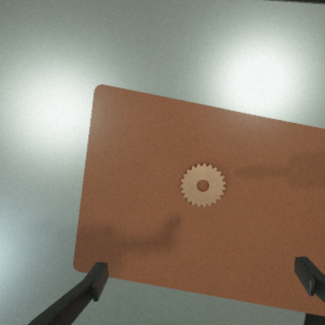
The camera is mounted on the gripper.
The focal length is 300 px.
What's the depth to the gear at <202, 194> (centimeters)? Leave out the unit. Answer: 37.3
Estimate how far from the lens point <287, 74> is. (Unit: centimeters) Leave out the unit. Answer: 34.1
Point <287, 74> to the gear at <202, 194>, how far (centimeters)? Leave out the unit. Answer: 17.2
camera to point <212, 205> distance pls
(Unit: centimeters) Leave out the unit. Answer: 38.2
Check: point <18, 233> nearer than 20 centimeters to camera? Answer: No.
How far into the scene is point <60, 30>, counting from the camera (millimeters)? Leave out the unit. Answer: 354
